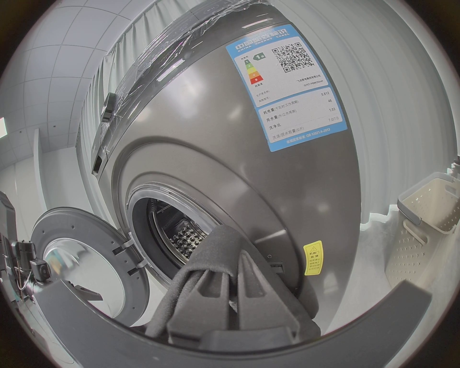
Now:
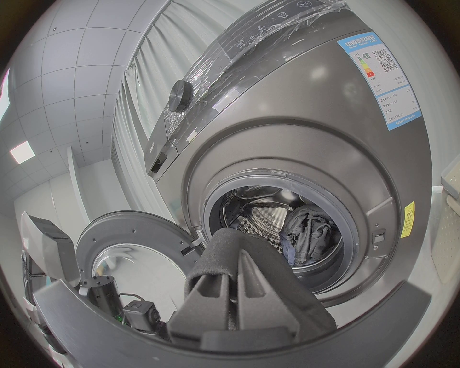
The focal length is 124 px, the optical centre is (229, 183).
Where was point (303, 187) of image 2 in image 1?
[185, 206]
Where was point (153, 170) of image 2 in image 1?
[95, 170]
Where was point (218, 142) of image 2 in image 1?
[129, 154]
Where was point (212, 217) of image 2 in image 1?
[137, 221]
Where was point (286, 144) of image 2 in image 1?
[170, 163]
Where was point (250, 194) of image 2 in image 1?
hidden
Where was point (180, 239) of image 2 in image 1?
[112, 239]
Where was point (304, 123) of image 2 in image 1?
[180, 144]
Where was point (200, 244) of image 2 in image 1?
[132, 245]
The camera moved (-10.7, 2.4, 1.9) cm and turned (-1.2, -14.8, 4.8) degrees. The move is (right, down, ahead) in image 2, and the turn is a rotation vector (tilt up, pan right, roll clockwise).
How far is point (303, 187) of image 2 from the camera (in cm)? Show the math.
Same point in image 1: (185, 206)
Lens distortion: too large to triangulate
Estimated depth ≈ 14.4 cm
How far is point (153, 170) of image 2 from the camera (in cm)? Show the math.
Same point in image 1: (95, 170)
Lens distortion: too large to triangulate
Estimated depth ≈ 34.8 cm
